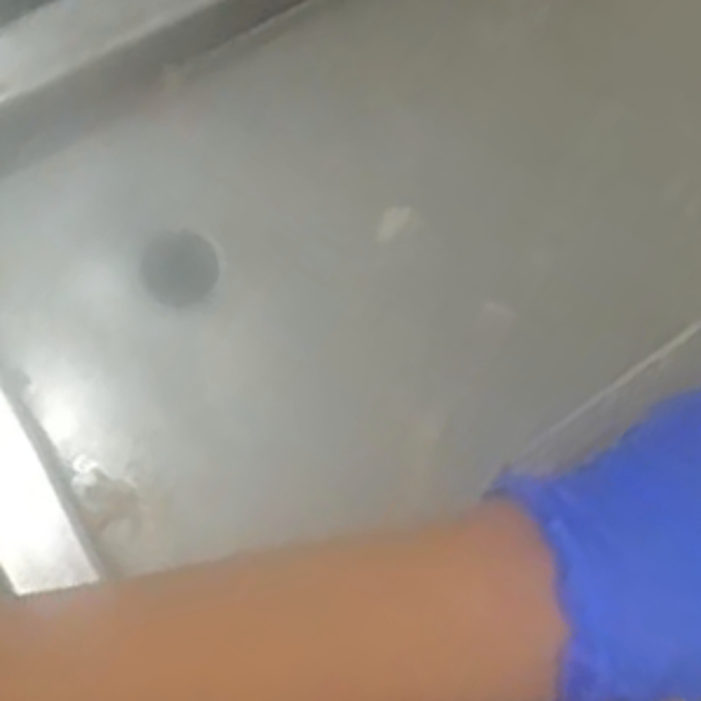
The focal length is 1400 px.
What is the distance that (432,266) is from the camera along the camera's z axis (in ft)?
2.159

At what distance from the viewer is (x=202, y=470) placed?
2.023 feet

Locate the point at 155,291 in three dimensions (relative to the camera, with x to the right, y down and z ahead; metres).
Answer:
(-0.089, -0.027, 0.642)

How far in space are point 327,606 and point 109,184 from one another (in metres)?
0.350

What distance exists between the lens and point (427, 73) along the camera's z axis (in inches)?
26.46

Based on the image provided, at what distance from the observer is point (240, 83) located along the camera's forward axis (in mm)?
666

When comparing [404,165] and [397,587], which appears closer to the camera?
[397,587]

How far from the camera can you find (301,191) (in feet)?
2.169

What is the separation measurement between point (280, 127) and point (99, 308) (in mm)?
122

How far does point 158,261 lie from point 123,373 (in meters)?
0.056

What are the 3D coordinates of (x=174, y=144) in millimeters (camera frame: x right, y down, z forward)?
(-83, -97, 657)

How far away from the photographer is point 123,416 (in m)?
0.620

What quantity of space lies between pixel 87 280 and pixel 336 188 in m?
0.124

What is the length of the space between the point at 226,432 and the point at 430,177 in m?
0.156

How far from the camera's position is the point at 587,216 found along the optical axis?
0.663 m

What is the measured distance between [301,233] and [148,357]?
0.303 ft

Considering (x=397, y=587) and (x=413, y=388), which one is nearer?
(x=397, y=587)

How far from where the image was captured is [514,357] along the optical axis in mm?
648

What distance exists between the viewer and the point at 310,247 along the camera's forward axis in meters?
0.656

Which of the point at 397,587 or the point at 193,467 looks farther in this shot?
the point at 193,467

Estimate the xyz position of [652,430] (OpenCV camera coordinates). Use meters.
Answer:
(0.084, 0.022, 0.397)
